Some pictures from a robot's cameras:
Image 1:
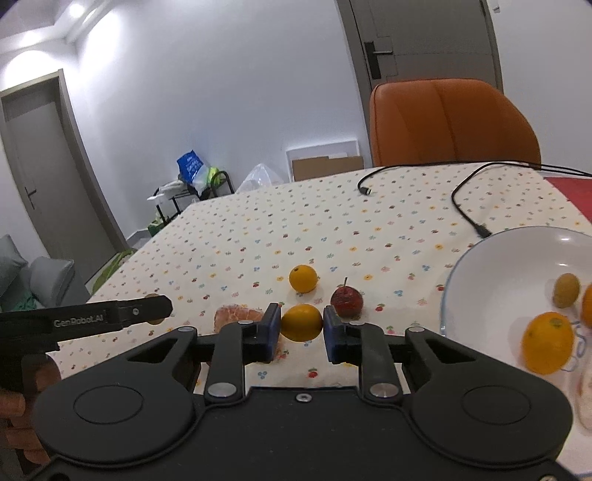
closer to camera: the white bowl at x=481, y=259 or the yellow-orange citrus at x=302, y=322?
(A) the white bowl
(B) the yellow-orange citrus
B
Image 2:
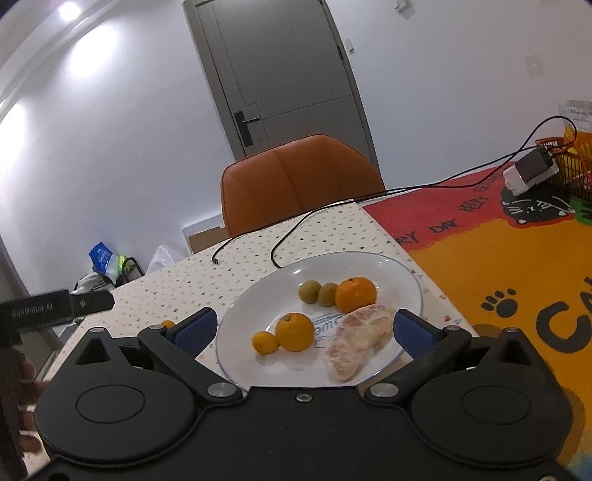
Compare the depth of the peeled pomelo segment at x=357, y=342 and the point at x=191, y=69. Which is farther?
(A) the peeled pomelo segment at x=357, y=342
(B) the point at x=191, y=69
B
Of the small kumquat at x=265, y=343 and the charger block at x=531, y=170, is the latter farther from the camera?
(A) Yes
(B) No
A
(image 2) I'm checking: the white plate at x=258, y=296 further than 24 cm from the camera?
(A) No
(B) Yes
B
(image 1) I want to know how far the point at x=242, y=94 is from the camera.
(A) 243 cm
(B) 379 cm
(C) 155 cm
C
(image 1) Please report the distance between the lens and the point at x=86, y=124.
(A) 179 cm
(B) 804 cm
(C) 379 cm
A
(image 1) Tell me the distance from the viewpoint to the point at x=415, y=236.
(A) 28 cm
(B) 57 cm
A
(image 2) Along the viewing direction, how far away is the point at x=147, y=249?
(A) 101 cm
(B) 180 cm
B
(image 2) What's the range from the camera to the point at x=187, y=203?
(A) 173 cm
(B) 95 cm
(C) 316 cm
A
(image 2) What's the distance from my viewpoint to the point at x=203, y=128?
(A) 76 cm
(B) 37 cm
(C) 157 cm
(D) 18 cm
C
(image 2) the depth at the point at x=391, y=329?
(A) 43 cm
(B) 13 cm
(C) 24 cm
C
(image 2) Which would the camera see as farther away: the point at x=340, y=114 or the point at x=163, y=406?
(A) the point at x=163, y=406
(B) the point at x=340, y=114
B
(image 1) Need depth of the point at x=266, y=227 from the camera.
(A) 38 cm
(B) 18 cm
A
